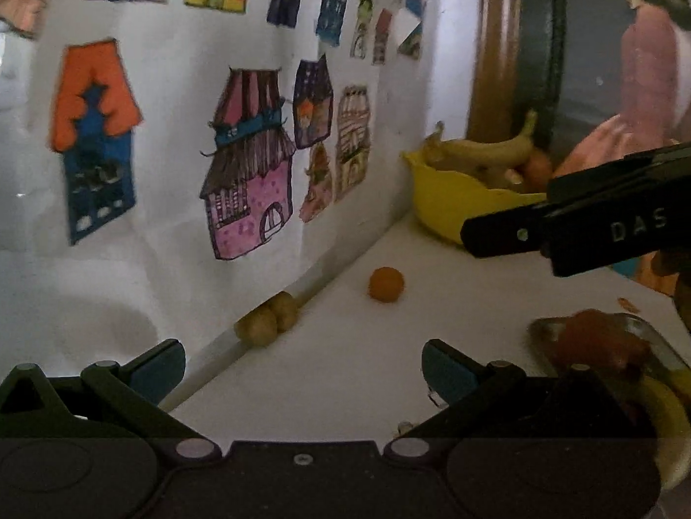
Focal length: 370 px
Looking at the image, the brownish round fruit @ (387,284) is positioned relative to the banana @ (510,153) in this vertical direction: down.
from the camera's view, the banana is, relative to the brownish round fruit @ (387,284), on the right.
